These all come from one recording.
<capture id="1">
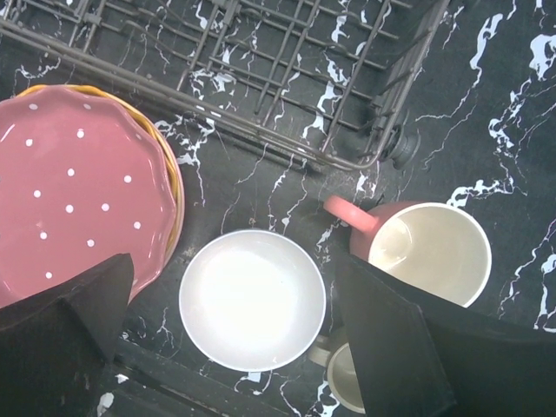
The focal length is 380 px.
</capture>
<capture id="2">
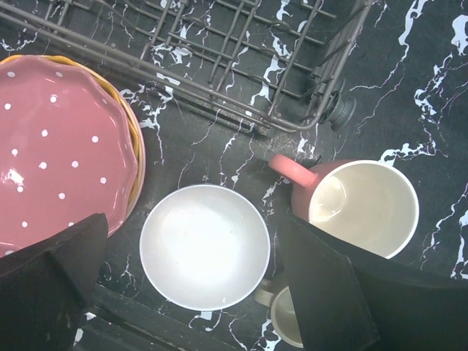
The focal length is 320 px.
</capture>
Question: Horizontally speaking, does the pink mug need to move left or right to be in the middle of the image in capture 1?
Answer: left

